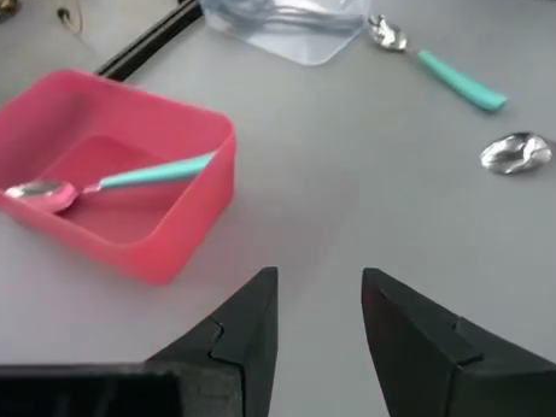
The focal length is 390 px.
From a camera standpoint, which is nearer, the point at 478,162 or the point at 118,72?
the point at 478,162

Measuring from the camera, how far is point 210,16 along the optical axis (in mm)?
487

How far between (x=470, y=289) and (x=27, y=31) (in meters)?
2.756

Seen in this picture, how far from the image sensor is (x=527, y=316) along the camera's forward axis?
258 mm

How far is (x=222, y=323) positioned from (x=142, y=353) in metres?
0.214

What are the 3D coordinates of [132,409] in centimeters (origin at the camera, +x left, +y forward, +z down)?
(1.3, 3.5, 1.8)

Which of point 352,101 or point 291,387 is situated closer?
point 291,387

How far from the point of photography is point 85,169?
0.356m

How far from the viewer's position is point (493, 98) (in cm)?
37.7

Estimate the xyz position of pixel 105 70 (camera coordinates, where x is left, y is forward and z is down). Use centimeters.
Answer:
(18.8, 42.9, -15.0)

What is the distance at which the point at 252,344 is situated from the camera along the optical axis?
64 mm

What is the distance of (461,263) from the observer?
285mm

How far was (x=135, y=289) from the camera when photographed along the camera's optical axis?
0.930 feet

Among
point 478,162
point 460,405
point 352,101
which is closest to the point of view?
point 460,405

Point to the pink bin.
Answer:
(95, 176)

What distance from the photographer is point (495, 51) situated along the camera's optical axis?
0.443 metres

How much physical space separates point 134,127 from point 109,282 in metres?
0.142

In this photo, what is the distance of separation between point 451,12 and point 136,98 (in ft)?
1.352
